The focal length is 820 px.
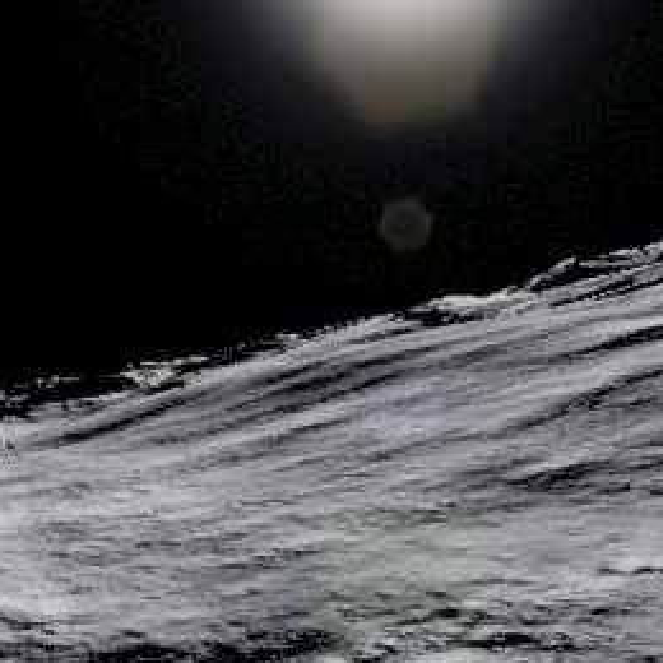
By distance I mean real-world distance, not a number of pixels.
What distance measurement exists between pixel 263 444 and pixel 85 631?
39.5m

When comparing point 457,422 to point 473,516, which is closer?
point 473,516

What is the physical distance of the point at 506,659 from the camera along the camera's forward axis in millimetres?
19851

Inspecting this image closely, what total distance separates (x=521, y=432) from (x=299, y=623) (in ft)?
75.1

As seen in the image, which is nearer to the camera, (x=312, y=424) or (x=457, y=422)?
(x=457, y=422)

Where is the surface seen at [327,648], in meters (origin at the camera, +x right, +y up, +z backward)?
(0.03, -9.01, -23.39)

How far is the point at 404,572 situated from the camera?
1092 inches

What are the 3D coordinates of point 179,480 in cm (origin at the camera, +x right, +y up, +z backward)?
(-1033, -1064, -5912)

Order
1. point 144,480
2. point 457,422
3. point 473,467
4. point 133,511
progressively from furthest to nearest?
point 144,480, point 457,422, point 133,511, point 473,467

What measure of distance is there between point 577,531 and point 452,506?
7.41m

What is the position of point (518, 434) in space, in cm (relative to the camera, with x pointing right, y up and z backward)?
(1061, -586, -4469)

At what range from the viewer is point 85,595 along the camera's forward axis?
3323cm

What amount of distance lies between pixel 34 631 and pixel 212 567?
6.75m

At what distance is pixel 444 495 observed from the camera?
1412 inches

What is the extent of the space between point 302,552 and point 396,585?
6869 mm

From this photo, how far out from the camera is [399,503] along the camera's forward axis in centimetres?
3654

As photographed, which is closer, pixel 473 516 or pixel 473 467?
pixel 473 516

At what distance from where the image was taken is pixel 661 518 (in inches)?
1041

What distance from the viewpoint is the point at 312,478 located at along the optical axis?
1880 inches

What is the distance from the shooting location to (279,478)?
1990 inches

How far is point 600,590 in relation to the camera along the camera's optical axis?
22161mm

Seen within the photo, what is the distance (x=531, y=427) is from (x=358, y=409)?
3085cm

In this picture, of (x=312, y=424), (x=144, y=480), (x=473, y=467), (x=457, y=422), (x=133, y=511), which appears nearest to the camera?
(x=473, y=467)
